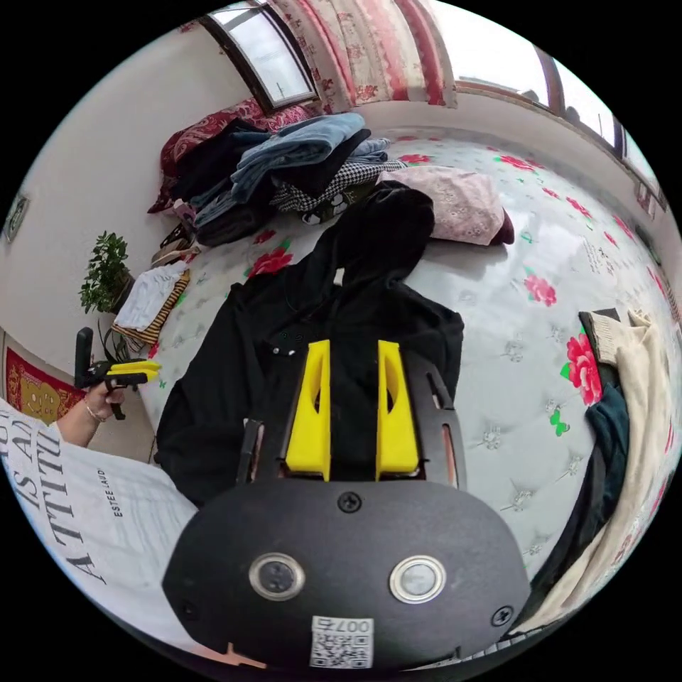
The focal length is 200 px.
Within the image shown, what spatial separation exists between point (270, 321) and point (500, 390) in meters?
0.430

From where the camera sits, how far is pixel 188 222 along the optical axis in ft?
2.797

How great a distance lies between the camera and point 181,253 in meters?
0.739

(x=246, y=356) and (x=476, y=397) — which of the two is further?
(x=246, y=356)

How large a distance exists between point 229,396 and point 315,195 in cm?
47.0

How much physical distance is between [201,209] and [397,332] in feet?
2.920

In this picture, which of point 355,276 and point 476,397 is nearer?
point 476,397

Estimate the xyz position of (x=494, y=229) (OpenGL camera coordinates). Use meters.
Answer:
(0.282, 0.220, -0.264)

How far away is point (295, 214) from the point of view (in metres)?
0.591

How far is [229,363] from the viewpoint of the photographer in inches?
14.29

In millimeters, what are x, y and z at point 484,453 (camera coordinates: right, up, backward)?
(199, -146, -213)

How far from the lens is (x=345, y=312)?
352mm

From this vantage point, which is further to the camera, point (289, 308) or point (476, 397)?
point (289, 308)

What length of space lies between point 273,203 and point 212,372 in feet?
1.648

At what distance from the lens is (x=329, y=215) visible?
496 millimetres

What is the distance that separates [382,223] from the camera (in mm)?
342

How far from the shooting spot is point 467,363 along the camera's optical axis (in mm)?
270

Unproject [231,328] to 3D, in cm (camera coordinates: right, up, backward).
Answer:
(-24.5, 4.4, -39.7)

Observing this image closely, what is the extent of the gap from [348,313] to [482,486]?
1.144ft

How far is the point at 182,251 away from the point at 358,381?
106.7 centimetres

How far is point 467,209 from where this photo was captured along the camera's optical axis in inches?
11.24
